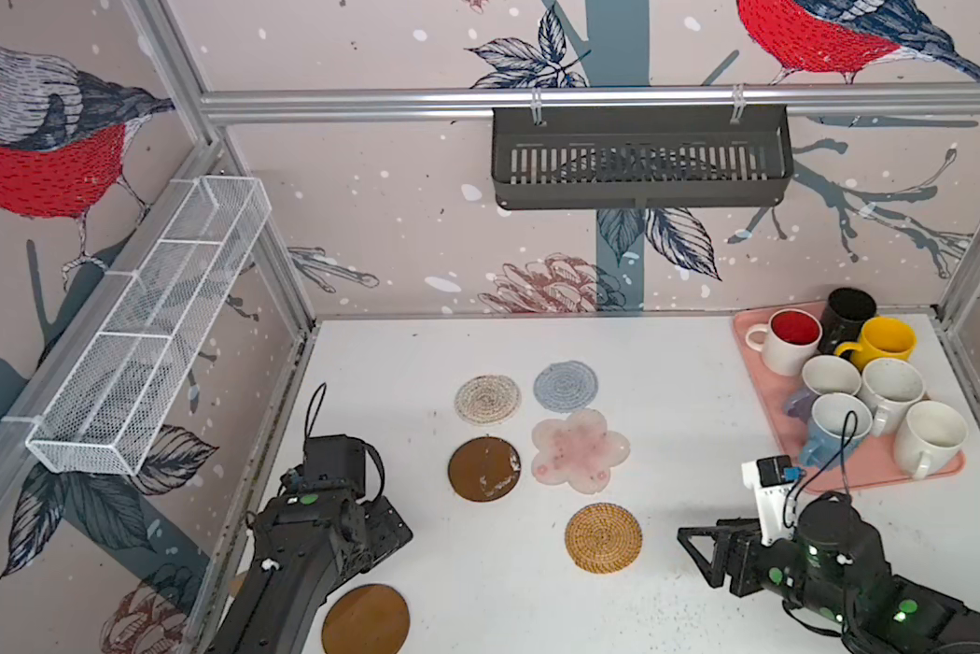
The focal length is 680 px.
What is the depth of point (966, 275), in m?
1.192
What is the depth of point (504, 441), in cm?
105.5
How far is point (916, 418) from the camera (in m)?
0.969
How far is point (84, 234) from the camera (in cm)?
76.9
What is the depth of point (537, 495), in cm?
100.6
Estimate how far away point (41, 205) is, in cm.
71.0
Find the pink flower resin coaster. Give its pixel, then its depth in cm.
(578, 447), 105.6 cm
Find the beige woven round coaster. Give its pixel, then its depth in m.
(488, 399), 1.111 m
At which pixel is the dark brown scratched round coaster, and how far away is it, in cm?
(481, 468), 102.2 cm
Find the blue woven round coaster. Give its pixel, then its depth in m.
(554, 386), 1.124 m
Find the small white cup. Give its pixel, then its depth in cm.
(822, 375), 105.0 cm
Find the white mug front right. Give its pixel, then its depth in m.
(931, 433), 0.986 m
